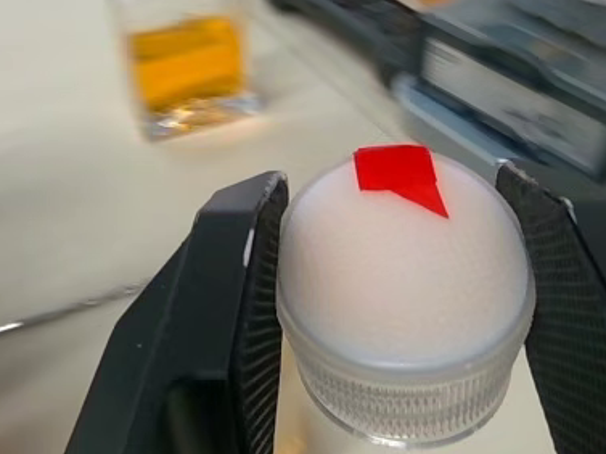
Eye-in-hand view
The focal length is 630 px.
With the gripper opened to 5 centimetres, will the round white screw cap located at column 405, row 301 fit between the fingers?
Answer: Yes
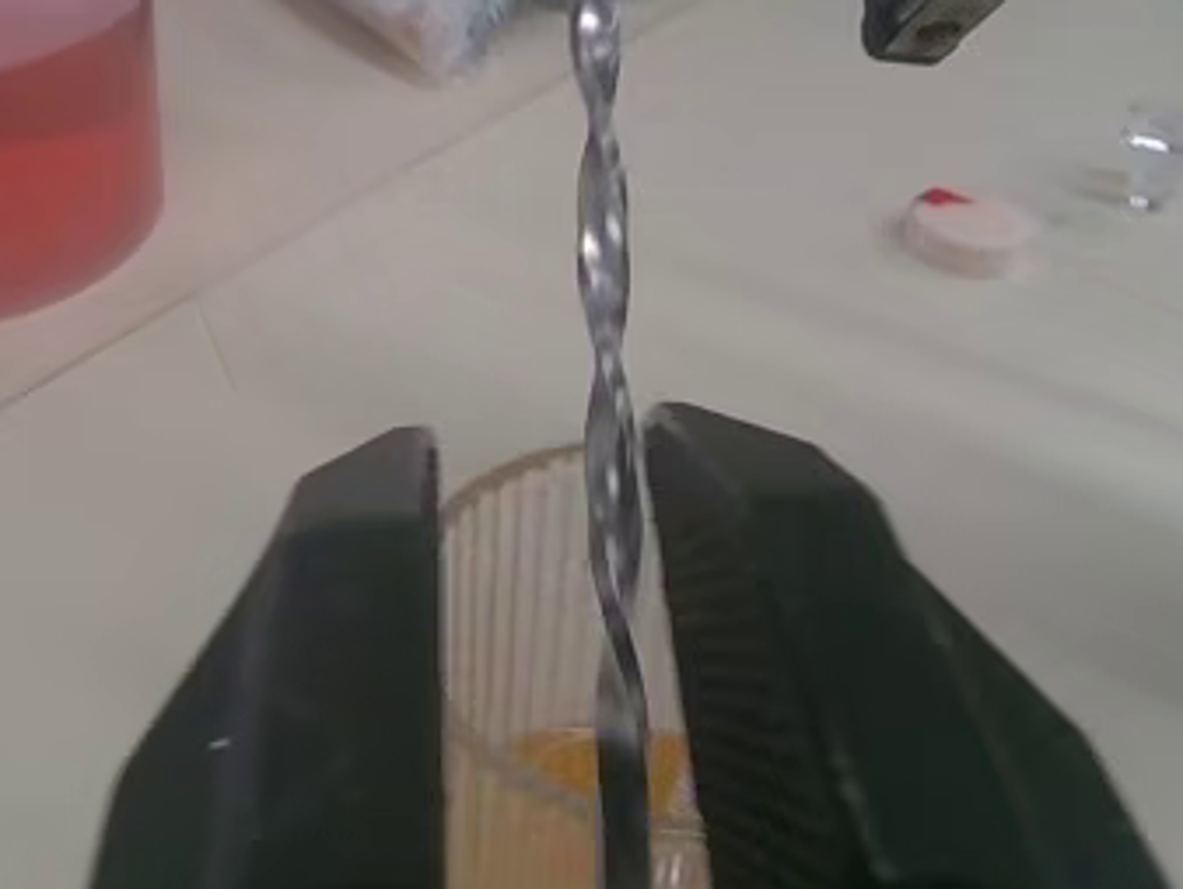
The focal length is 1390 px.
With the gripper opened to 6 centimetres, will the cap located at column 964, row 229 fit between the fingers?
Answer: Yes
